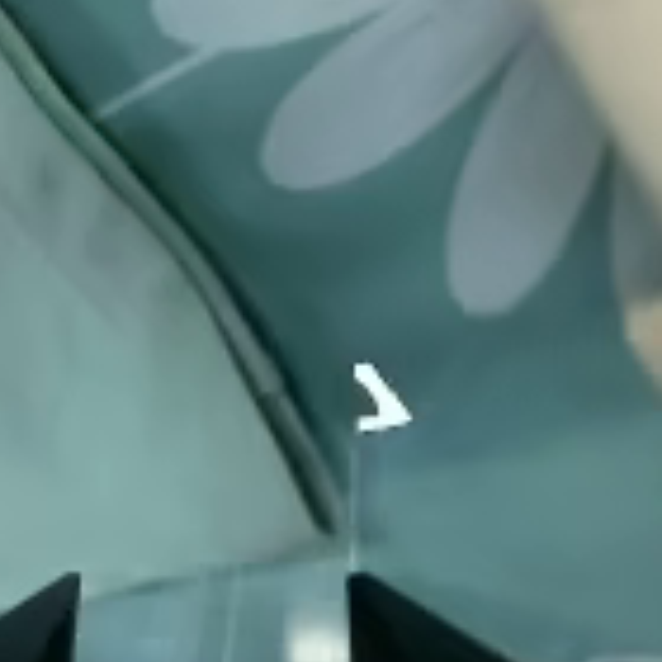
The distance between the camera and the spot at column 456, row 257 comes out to 16 cm.
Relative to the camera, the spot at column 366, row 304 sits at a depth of 17 cm.
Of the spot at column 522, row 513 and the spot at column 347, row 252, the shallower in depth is the spot at column 347, row 252.
